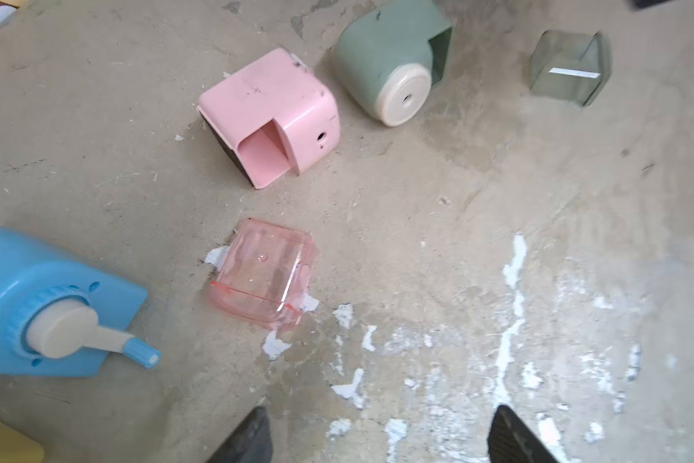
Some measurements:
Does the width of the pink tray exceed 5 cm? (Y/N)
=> Y.
